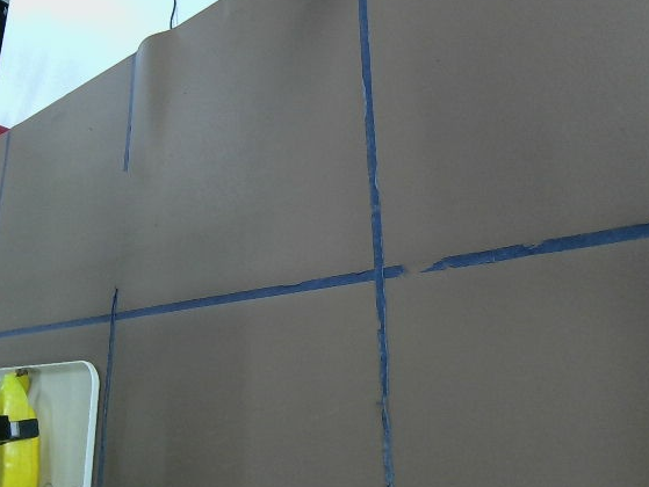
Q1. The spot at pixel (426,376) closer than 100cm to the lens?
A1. Yes

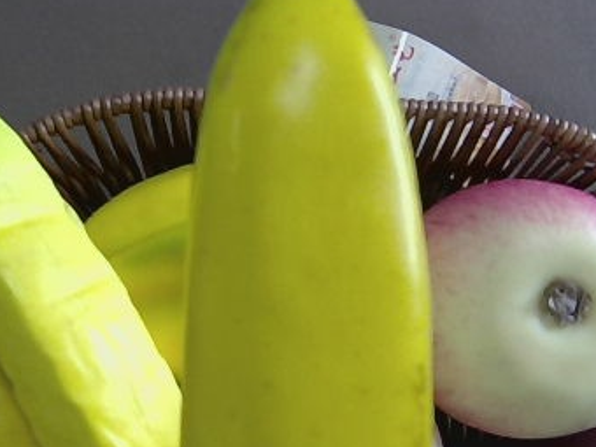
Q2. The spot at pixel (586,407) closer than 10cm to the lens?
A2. No

